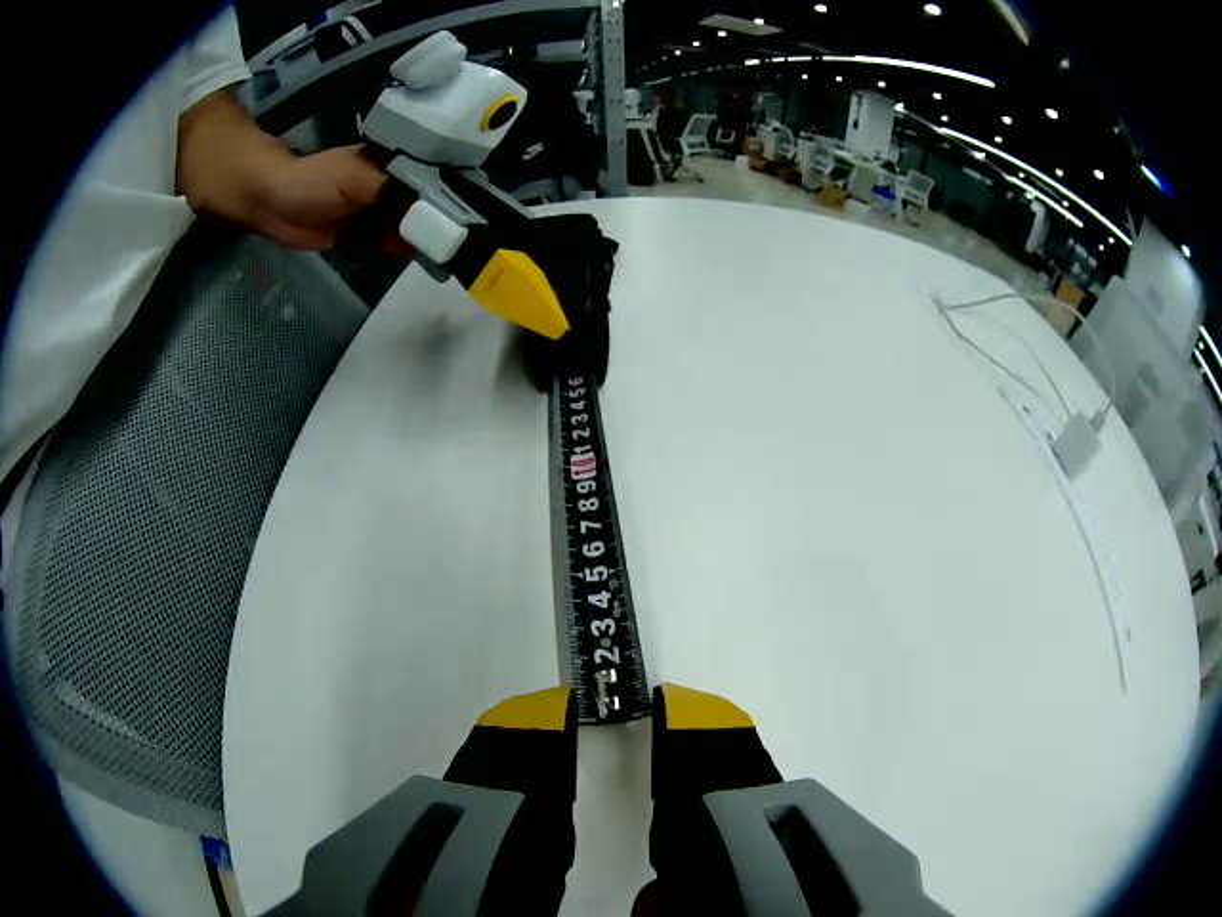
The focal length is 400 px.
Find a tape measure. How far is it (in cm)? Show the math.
Location: (592, 572)
Edges: (557, 555), (621, 544)
Size in the image = sqrt((621 - 557)**2 + (555 - 544)**2) = 65 px
Physical size ~ 2.3 cm
Distance = focal length * physical size / size in the image = 400 * 2.3 / 65 = 14.2 cm
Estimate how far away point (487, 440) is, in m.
0.197
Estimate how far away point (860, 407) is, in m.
0.214
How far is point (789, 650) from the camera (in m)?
0.136
